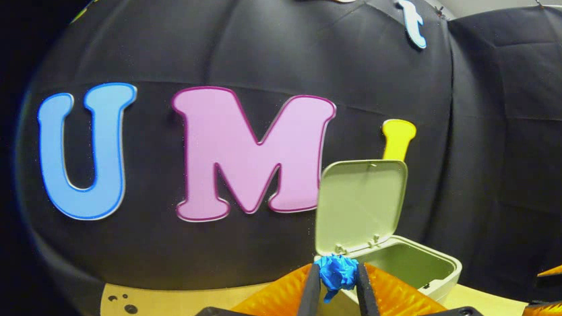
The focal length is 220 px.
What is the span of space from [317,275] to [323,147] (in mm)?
417

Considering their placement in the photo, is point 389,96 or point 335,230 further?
point 389,96

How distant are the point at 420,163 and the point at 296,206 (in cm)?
48.6

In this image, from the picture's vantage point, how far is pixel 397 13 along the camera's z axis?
537mm

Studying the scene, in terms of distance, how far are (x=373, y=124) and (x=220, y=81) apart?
417 millimetres

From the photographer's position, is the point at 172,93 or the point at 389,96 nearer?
the point at 172,93

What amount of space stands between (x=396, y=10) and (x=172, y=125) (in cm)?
83.4

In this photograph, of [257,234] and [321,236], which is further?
[257,234]

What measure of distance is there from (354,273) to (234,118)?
38.9 centimetres

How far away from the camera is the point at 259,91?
446 millimetres

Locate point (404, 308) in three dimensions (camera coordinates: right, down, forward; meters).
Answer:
(0.050, 0.078, 0.062)

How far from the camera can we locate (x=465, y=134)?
2.113 feet

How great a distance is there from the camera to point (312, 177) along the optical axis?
19.92 inches

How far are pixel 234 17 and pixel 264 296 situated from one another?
21.97 inches

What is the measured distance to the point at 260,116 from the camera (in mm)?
455

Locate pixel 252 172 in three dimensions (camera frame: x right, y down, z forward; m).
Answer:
(-0.063, 0.034, 0.462)

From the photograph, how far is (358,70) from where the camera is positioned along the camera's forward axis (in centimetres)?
51.5

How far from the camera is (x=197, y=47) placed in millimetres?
382

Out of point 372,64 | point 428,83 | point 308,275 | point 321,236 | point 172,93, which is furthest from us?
point 428,83

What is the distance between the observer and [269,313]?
0.239ft

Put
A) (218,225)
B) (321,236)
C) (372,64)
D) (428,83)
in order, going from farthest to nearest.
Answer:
(428,83)
(372,64)
(218,225)
(321,236)

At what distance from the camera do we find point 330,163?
520mm

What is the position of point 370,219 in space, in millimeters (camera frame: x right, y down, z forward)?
(159, 128, 351)
